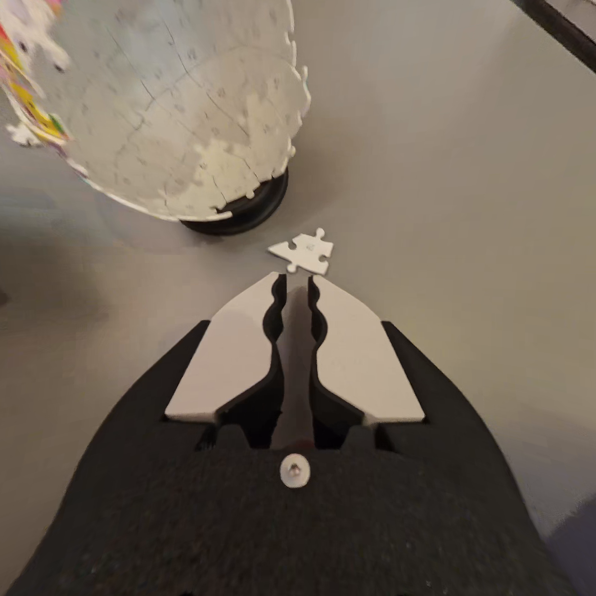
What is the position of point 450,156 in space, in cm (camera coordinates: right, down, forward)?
(11.1, -10.3, 18.2)

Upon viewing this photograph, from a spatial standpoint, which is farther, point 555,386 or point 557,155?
point 557,155

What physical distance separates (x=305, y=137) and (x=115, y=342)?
7.82 inches

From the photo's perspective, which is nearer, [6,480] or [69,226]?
[6,480]

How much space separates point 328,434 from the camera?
14.4 centimetres

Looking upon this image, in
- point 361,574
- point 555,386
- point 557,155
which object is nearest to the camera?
point 361,574

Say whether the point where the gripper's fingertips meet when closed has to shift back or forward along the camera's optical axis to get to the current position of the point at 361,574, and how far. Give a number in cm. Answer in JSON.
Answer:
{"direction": "back", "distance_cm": 10.5}

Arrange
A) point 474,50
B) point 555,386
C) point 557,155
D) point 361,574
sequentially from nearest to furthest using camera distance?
point 361,574 < point 555,386 < point 557,155 < point 474,50

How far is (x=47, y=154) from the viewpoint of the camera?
0.650ft

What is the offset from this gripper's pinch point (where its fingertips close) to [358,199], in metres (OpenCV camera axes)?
(0.044, -0.060, 0.035)

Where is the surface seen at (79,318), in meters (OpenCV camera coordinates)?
(-0.146, 0.014, 0.167)

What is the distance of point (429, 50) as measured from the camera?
204mm

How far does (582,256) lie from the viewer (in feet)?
0.527

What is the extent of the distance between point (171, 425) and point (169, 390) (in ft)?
0.035

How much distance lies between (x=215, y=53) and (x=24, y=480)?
280 millimetres

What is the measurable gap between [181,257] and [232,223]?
4.3 centimetres

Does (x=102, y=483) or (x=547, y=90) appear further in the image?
(x=547, y=90)

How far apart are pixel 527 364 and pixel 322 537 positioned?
0.169 m

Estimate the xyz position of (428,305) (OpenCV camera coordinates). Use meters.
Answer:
(0.083, 0.005, 0.159)

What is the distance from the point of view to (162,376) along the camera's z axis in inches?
2.83

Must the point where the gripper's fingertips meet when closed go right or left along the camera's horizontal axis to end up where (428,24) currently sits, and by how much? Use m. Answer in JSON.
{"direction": "right", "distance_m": 0.110}

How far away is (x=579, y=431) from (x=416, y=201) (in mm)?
163

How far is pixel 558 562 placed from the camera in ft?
0.409

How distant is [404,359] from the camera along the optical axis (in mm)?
79

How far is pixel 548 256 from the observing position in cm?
16.2

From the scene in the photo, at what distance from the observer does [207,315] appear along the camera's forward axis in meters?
0.164

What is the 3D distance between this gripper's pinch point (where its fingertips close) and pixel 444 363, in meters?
0.101
